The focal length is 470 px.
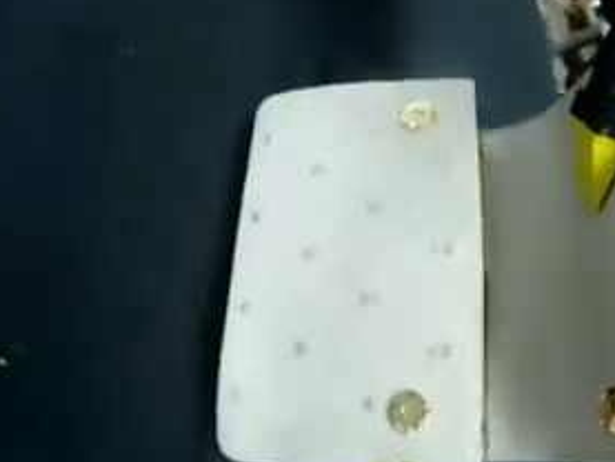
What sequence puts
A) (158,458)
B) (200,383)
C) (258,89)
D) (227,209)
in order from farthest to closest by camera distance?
(258,89) → (227,209) → (200,383) → (158,458)

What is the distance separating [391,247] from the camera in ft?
0.706

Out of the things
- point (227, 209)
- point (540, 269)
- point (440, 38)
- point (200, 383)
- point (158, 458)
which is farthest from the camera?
point (440, 38)

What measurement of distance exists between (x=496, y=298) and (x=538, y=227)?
0.042 m

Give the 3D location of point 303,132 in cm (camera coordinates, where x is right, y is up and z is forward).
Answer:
(-0.4, 5.6, 26.2)

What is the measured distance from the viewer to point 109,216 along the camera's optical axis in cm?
24.8

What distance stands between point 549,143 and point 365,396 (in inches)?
6.20

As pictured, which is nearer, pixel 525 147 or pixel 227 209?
pixel 525 147

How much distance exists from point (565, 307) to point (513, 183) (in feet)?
0.250

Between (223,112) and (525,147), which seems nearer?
(525,147)

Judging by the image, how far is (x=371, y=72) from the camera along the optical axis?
1.246 ft

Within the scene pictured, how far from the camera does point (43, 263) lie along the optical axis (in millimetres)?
223

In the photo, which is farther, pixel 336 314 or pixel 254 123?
pixel 254 123

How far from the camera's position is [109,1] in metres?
0.269

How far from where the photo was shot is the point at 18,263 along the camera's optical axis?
0.216 meters

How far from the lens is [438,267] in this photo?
204mm

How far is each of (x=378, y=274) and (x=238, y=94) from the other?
6.59 inches

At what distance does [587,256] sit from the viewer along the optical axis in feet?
0.595

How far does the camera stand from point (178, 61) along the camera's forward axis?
0.948ft

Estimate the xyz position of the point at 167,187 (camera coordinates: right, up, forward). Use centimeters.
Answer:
(-8.3, 2.7, 26.9)

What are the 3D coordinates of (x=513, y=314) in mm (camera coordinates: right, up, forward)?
(100, -40, 211)

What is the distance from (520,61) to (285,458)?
0.545m

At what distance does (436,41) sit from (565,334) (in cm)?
35.2
